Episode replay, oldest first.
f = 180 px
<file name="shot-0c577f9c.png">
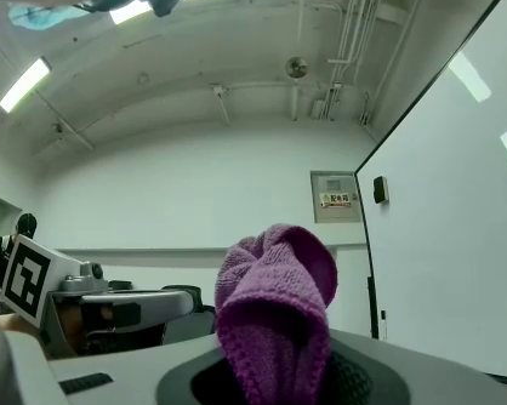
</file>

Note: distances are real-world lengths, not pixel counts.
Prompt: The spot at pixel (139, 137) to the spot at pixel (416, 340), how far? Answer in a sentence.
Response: Taking depth into account, the spot at pixel (139, 137) and the spot at pixel (416, 340) are 3.28 m apart.

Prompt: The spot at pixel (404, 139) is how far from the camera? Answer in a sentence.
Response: From the viewpoint of this photo, the spot at pixel (404, 139) is 0.56 m away.

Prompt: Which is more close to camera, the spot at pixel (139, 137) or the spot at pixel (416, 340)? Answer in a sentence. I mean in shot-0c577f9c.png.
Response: Comparing the spot at pixel (139, 137) with the spot at pixel (416, 340), the nearer to the camera is the spot at pixel (416, 340).

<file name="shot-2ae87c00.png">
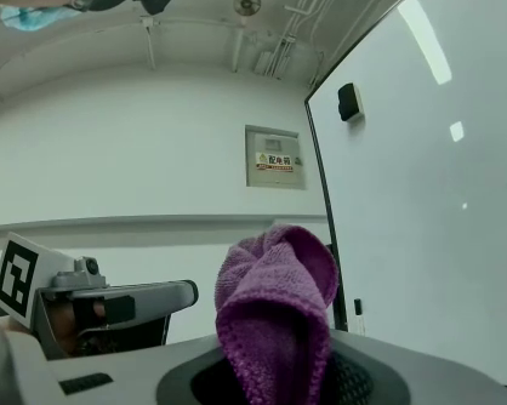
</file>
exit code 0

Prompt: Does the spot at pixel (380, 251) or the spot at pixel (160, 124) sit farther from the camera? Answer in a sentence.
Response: Comparing how far the spot at pixel (380, 251) and the spot at pixel (160, 124) are from the camera, the farther is the spot at pixel (160, 124).

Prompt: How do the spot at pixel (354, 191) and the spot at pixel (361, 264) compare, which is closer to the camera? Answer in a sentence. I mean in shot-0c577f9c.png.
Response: Checking the spot at pixel (354, 191) against the spot at pixel (361, 264), the one with less depth is the spot at pixel (361, 264).

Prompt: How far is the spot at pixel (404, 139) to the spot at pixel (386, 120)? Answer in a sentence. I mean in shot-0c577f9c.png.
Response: The 3D distance between the spot at pixel (404, 139) and the spot at pixel (386, 120) comes to 1.56 m.

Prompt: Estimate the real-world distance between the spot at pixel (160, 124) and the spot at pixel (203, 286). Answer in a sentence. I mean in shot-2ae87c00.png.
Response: Going straight from the spot at pixel (160, 124) to the spot at pixel (203, 286) covers 1.21 m.

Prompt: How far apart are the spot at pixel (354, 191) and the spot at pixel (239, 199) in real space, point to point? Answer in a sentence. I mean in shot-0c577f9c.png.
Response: The straight-line distance between the spot at pixel (354, 191) and the spot at pixel (239, 199) is 1.12 m.

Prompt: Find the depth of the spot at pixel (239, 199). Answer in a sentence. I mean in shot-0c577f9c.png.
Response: In camera coordinates, the spot at pixel (239, 199) has a depth of 1.74 m.

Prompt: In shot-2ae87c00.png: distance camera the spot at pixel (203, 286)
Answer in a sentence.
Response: Looking through the camera, the spot at pixel (203, 286) is about 1.11 m away.

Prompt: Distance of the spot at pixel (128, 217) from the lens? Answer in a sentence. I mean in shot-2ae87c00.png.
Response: Looking through the camera, the spot at pixel (128, 217) is about 1.08 m away.

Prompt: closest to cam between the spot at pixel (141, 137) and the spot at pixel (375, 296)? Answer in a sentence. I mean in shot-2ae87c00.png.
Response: Looking at the spot at pixel (141, 137) and the spot at pixel (375, 296), what sits nearer the lens is the spot at pixel (375, 296).

